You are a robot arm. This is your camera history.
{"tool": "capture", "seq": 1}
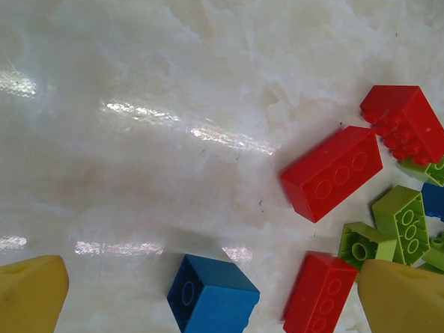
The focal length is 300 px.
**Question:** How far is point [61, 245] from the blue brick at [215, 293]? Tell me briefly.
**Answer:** 3.3 inches

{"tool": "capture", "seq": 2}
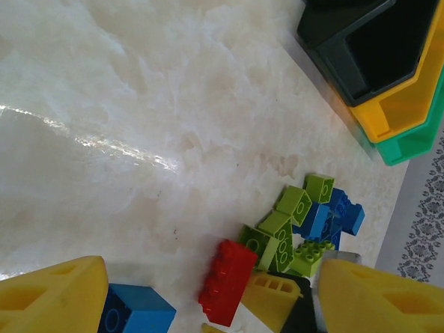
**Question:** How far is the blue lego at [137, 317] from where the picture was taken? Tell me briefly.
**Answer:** About 6.8 inches.

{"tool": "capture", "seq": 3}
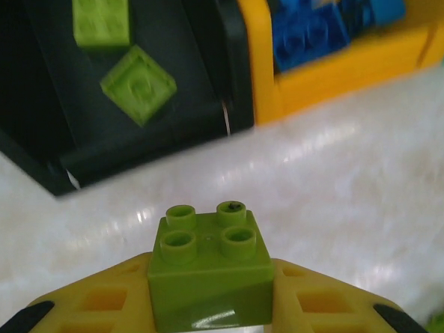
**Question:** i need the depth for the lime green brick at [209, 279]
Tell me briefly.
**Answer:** The depth is 3.0 inches.

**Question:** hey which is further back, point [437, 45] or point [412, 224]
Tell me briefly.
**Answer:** point [412, 224]

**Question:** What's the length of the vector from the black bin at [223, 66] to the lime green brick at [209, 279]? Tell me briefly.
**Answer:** They're about 4.2 inches apart.

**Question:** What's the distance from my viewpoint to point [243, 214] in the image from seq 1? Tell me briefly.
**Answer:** It's about 7.5 inches away.

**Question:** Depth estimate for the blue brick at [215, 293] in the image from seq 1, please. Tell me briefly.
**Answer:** Around 6.2 inches.

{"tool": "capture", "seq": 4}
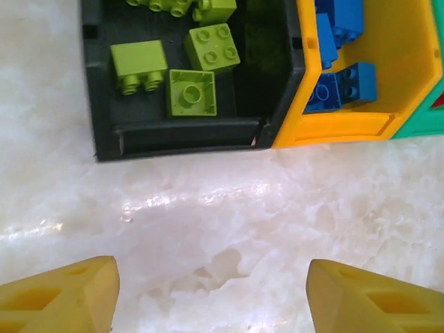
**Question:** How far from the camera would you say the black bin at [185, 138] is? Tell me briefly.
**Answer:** Somewhere near 7.3 inches.

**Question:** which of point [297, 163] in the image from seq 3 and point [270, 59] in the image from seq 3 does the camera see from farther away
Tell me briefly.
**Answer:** Point [297, 163] in the image from seq 3, I'd say.

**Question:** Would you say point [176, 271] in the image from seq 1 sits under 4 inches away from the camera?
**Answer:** no

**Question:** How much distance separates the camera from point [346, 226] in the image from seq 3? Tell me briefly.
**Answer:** About 8.3 inches.

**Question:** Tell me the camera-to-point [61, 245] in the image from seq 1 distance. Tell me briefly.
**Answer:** It's roughly 5.7 inches from the lens.

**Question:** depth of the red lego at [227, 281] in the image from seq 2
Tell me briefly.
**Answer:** Around 9.8 inches.

